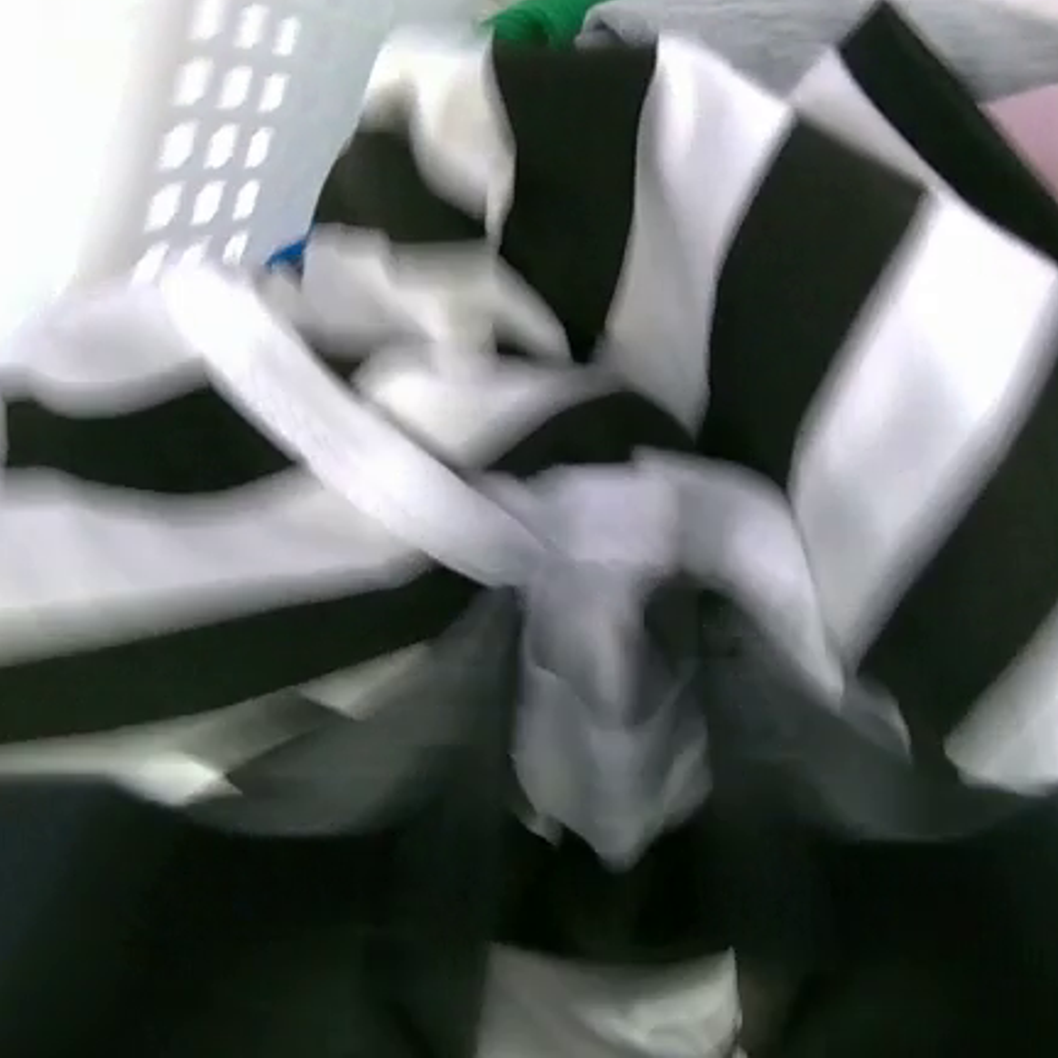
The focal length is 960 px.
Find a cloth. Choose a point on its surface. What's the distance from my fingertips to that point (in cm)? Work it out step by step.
Where the fingertips would meet: at (615, 603), depth ≈ 14.9 cm
Cloth: at (153, 513), depth ≈ 13.7 cm
Ahead = object depth - fingertip depth = 13.7 - 14.9 = -1.2 cm
Right of the fingertips ≈ -6.7 cm
Down from the fingertips ≈ -1.4 cm
Straight-line distance = √(ahead² + right² + down²) = √((-1.2)² + (-6.7)² + (-1.4)²) = 6.9 cm
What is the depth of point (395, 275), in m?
0.144
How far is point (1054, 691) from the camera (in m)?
0.100
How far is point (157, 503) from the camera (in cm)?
13.7
